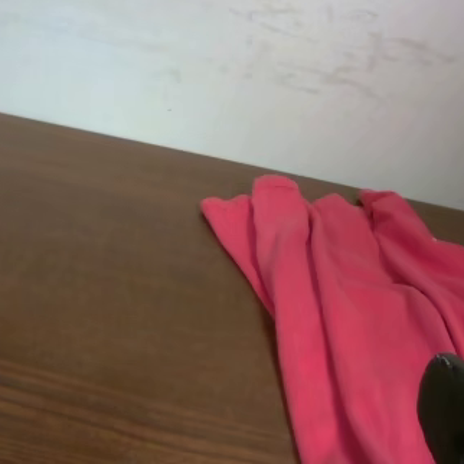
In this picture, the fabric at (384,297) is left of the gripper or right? right
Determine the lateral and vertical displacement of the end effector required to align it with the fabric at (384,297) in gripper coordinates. 14.8 cm right, then 15.8 cm down
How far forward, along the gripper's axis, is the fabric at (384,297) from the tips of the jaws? 24.6 cm
